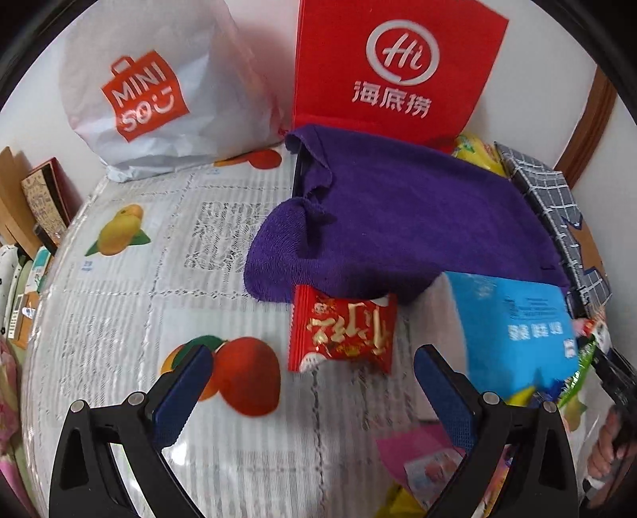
Tell me how far into the scene point 244,137 sits, measured from the camera. Round it.
In camera coordinates, point 244,137 has a depth of 24 cm.
what depth is the red snack packet located at 343,333 at
Round it.
The range from the camera to the red snack packet located at 343,333 is 14 cm.
Let me know the depth of point 172,160. Round it.
The z-distance from the camera to point 172,160 is 23 cm.
How much extra distance from the camera does point 280,104 have compared with point 338,237? Round it.
The depth gap between point 338,237 and the farther point 280,104 is 7 cm.
How far is point 405,265 beyond point 278,211 as seen from the camera? Round it.
Along the optical axis, point 405,265 is offset behind point 278,211 by 4 cm.
Point 217,236 is how far from the camera? Round it.
The camera is separated from point 217,236 by 20 cm.
Checking: how far is point 278,211 from point 217,236? Round it.
A string stretched from point 278,211 to point 217,236 would measure 7 cm.
